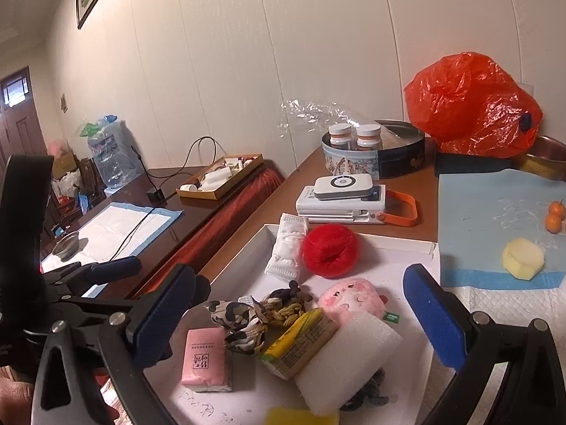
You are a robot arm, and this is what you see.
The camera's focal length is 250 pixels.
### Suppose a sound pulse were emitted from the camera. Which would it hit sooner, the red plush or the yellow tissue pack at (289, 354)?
the yellow tissue pack

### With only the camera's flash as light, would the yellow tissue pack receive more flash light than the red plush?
yes

